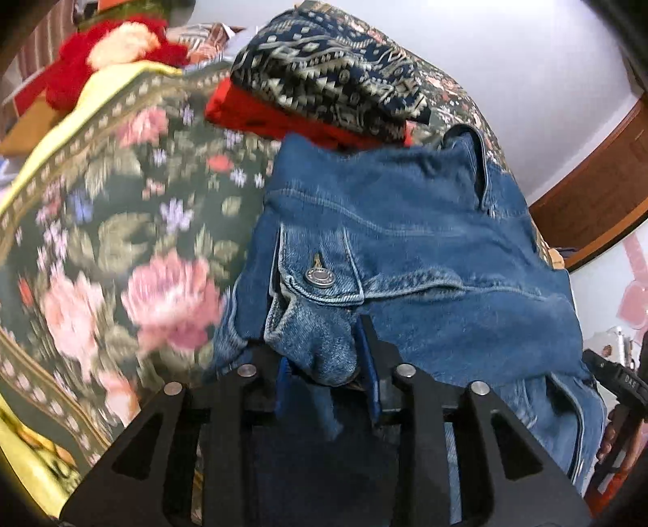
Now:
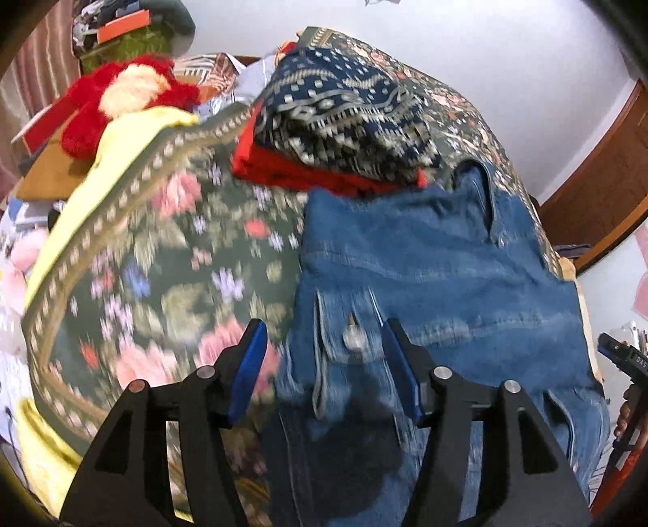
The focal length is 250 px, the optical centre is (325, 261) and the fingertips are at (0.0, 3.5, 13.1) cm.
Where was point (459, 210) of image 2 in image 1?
[448, 172]
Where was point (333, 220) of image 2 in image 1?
[306, 163]
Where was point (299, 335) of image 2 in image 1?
[250, 275]
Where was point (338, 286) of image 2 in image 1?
[305, 224]
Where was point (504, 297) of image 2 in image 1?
[499, 261]
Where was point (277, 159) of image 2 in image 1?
[255, 103]
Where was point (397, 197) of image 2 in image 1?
[381, 151]
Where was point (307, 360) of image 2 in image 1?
[256, 306]
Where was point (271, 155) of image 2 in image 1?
[248, 98]
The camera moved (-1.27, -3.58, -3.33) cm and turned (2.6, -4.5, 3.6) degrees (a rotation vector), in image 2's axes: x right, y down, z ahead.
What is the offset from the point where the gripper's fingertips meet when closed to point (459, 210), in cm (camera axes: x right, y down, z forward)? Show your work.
In image 1: (448, 172)
Lens distortion: too large to triangulate
Estimated depth ≈ 27.0 cm
Right of the camera ≈ 16.4 cm
Down from the camera ≈ -6.2 cm
Offset = (right, down, depth) - fingertips = (16.4, -6.2, 27.0) - (0.0, 3.5, 13.1) = (16.4, -9.7, 13.9) cm
Would the fingertips close on that exact spot? no
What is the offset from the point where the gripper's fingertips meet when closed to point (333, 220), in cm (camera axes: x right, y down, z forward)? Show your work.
In image 1: (306, 163)
Lens distortion: too large to triangulate
Estimated depth ≈ 24.5 cm
Right of the camera = (x - centre x) · depth / focal length = (333 - 325) · 24.5 / 250 = 0.8 cm
Down from the camera = (y - centre y) · depth / focal length = (220 - 261) · 24.5 / 250 = -4.0 cm
Offset = (right, down, depth) - fingertips = (0.8, -4.0, 24.5) - (0.0, 3.5, 13.1) = (0.8, -7.5, 11.4) cm
Would the fingertips close on that exact spot? no
